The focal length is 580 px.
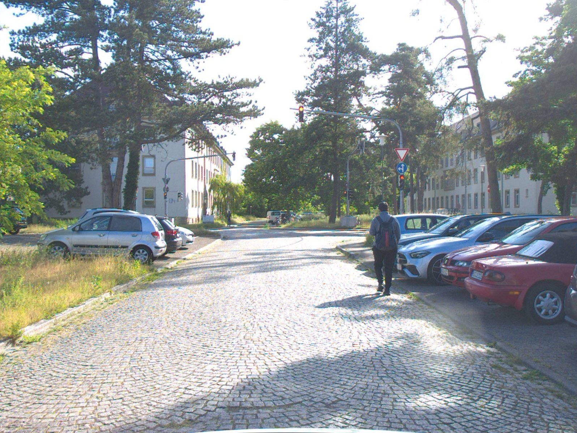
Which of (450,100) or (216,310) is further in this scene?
(450,100)

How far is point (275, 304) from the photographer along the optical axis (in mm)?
9574

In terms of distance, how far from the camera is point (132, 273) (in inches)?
555

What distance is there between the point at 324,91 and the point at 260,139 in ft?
54.4

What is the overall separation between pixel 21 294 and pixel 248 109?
28.9 meters

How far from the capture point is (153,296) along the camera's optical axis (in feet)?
36.2

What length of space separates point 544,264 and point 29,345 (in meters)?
7.05

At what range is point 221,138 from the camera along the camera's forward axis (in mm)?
35114

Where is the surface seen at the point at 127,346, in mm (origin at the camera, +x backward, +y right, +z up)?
(-6969, -1927, -1479)

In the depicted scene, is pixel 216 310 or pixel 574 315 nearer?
pixel 574 315

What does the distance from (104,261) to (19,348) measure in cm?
755

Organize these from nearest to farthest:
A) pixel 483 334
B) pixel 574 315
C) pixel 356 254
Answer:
1. pixel 574 315
2. pixel 483 334
3. pixel 356 254

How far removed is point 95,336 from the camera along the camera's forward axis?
758cm

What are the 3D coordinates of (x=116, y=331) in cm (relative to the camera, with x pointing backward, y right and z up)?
(-779, -230, -147)

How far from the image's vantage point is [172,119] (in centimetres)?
3531

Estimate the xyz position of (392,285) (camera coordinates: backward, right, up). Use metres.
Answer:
(-11.53, 2.06, -1.29)

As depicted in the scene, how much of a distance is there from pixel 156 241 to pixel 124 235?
0.94 meters

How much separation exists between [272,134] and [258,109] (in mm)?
38061

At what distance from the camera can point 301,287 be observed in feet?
39.0

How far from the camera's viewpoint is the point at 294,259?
19.1 meters

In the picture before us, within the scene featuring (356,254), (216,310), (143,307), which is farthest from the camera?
(356,254)

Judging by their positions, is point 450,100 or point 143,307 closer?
point 143,307

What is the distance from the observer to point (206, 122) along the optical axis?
35670 millimetres
